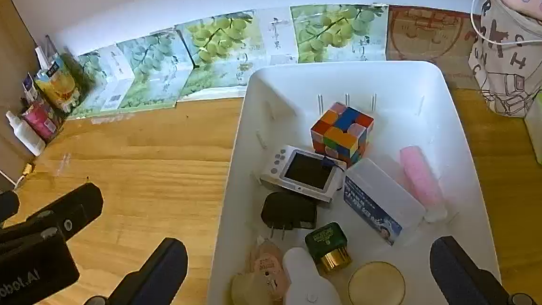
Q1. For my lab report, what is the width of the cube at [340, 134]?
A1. Around 6.0 centimetres across.

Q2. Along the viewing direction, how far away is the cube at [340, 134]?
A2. It's roughly 31.0 centimetres from the lens.

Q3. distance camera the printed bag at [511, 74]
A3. 30.4 centimetres from the camera.

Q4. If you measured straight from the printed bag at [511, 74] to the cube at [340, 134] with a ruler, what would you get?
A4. They're about 24.6 centimetres apart.

